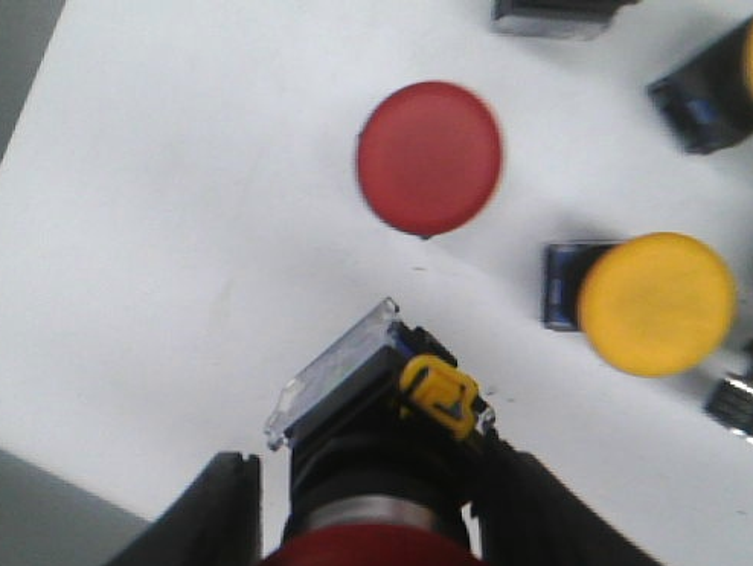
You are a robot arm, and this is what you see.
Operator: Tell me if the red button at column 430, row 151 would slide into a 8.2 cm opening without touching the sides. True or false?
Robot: true
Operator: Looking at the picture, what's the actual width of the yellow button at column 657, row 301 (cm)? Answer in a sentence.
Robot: A gripper closing on the yellow button at column 657, row 301 needs an opening of about 3.8 cm.
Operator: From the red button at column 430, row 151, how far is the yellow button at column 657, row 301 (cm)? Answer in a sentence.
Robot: The direct distance between the red button at column 430, row 151 and the yellow button at column 657, row 301 works out to 7.1 cm.
